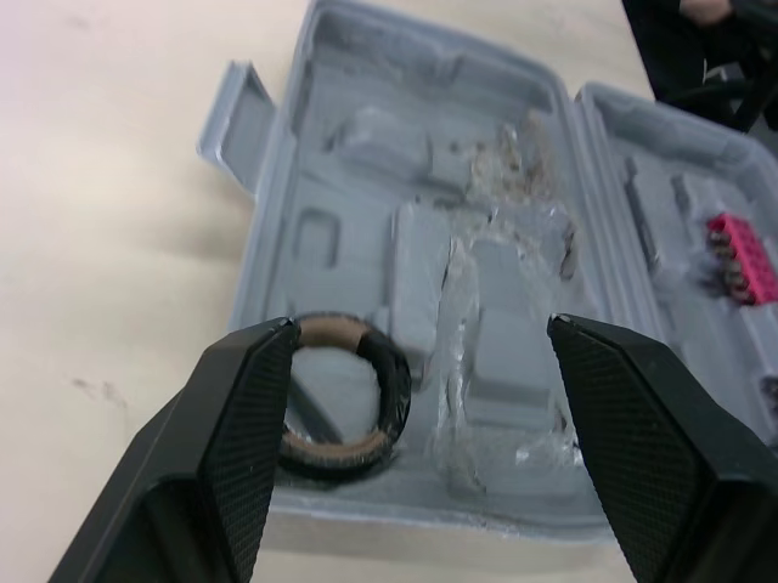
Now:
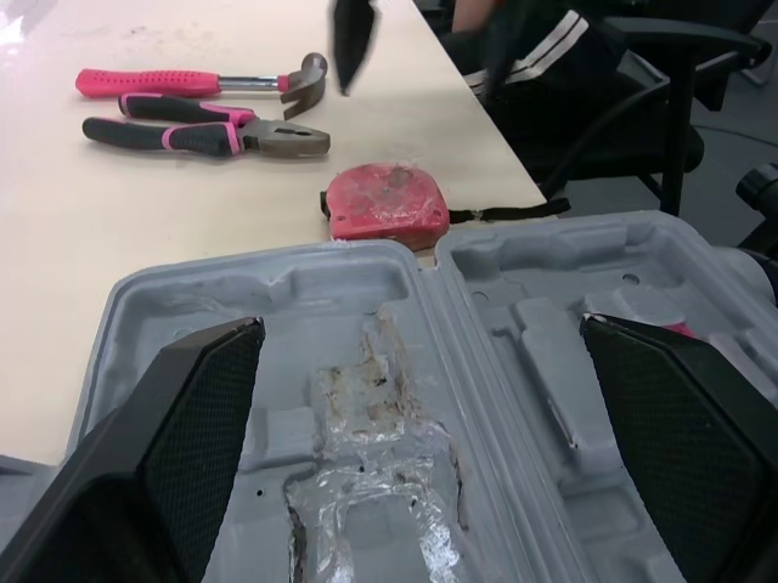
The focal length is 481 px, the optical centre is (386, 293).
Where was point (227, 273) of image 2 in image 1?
[406, 32]
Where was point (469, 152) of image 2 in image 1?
[607, 34]
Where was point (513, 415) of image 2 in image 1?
[618, 223]
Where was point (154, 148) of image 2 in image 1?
out of view
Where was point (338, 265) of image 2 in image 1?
[498, 67]
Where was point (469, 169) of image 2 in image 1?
[604, 48]
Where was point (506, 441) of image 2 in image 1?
[608, 238]
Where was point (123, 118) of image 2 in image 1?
out of view
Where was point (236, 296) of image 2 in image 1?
[405, 57]
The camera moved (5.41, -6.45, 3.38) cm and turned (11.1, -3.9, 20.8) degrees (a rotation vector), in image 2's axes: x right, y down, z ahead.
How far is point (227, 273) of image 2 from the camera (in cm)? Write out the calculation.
Match in image 1: (406, 32)
Lens distortion: small
Corrected for the turn = (406, 32) rotated by (-11.1, 3.9, -20.8) degrees = (365, 144)
Parallax in x = 365 - 227 = 138 px
Pixels from centre = 365 - 386 = -21 px
Depth = (focal length * move right - pixels from centre * move ahead) / parallax = (481 * 5.41 - (-21) * 3.38) / 138 = (2602.21 - (-70.98)) / 138 = 2673.19 / 138 = 19.4 cm
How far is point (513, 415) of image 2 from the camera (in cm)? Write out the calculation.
Match in image 1: (618, 223)
Lens distortion: small
Corrected for the turn = (618, 223) rotated by (-11.1, 3.9, -20.8) degrees = (628, 230)
Parallax in y = 230 - 415 = -185 px
Pixels from centre = 230 - 293 = -63 px
Depth = (focal length * move down - pixels from centre * move ahead) / parallax = (481 * (-6.45) - (-63) * 3.38) / (-185) = (-3102.45 - (-212.94)) / (-185) = -2889.51 / (-185) = 15.6 cm
